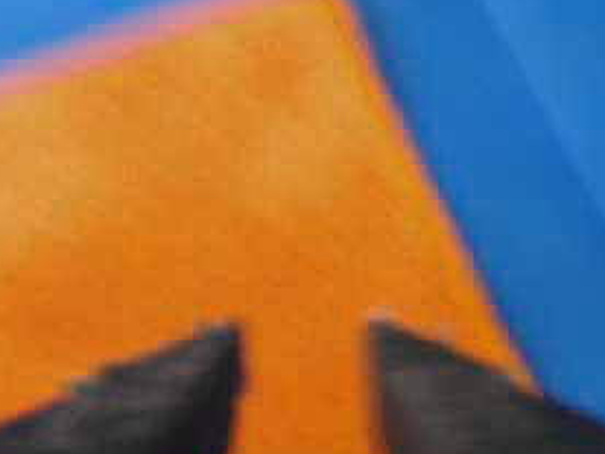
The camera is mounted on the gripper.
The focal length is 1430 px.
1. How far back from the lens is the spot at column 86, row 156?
14 in.
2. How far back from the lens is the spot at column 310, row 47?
15 in.
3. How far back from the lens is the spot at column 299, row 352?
13 in.
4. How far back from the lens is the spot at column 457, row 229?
13 in.
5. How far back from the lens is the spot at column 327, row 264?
13 in.
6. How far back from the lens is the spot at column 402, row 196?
14 in.
